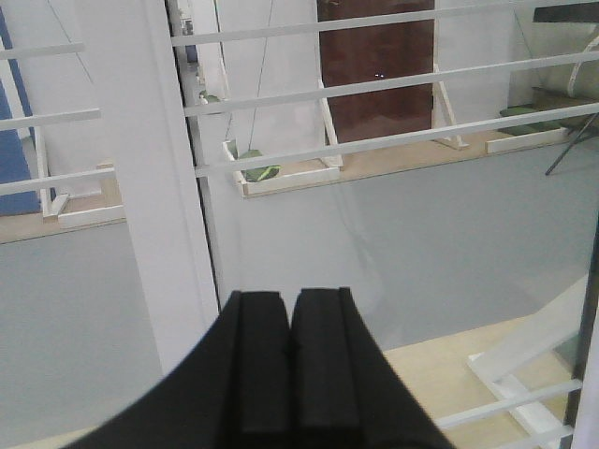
The depth of pixel column 490, row 198 is 23.8 inches.
The image puts pixel column 428, row 21 at a depth of 19.7 inches.
Pixel column 333, row 48 and pixel column 554, row 111 sit about 11.3 inches from each other.
Straight-line distance, pixel column 490, row 198 to pixel column 221, row 42: 15.4 inches.
The distance from the camera to pixel column 491, row 60 is 20.0 inches.
Along the optical axis, pixel column 554, row 111 is offset behind pixel column 221, row 42 by 3.6 inches.
From the lens, pixel column 180, row 302 is about 20.9 inches away.
distance from pixel column 180, row 302 to pixel column 491, row 60 is roughly 17.3 inches
